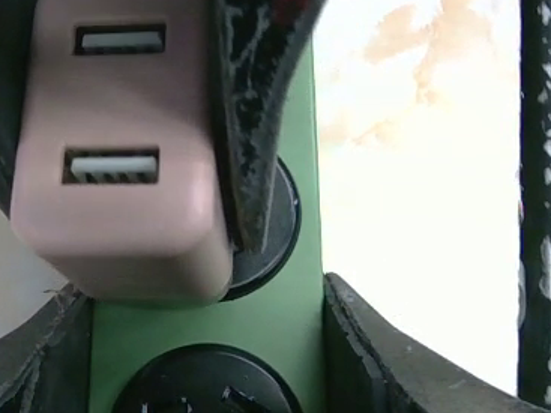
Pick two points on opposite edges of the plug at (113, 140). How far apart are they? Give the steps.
Actual span ≈ 2.5 cm
Edges: (18, 142), (212, 138)
Span in the image = √((212 − 18)² + (142 − 138)²) = 194 px
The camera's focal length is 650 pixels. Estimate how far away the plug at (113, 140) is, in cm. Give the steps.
Distance = focal length × actual span ÷ span in the image = 650 × 2.5 ÷ 194 = 8.4 cm
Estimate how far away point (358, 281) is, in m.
0.179
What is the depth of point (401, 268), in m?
0.182
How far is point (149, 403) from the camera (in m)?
0.116
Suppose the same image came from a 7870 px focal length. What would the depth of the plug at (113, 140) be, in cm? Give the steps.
Distance = focal length × actual span ÷ span in the image = 7870 × 2.5 ÷ 194 = 101.4 cm
